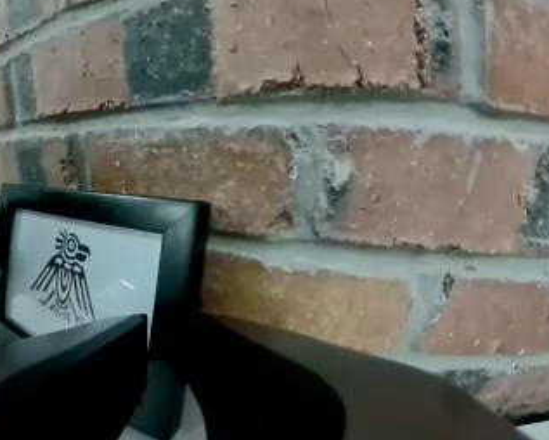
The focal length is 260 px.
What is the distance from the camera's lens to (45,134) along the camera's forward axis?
10.8 centimetres

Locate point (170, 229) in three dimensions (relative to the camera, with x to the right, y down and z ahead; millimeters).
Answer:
(-44, 5, 107)

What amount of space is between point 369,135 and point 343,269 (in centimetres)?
5.6

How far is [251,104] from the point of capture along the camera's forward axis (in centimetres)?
9.7

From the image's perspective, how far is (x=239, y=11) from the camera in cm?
8.3

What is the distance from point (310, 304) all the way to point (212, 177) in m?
0.08

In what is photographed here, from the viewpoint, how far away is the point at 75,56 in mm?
90

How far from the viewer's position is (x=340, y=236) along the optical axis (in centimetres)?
11.5

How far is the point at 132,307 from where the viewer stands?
0.344 feet

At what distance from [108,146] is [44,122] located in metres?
0.05

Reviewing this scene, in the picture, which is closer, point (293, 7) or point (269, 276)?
point (293, 7)

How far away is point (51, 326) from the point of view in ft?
0.36

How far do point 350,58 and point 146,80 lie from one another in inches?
3.30

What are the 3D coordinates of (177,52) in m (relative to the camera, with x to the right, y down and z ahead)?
(-0.036, -0.070, 0.090)

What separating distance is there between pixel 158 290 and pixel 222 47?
107mm

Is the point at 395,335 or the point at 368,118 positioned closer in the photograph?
the point at 368,118

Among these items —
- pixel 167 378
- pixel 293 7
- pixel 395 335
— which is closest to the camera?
pixel 293 7

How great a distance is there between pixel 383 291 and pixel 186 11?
148 millimetres

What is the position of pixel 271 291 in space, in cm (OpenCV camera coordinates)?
(-0.1, 3.5, 13.0)

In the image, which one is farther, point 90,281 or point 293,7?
point 90,281

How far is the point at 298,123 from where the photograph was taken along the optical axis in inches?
3.90

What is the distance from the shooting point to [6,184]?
0.362 feet

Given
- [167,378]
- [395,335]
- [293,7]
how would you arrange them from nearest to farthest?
[293,7], [167,378], [395,335]
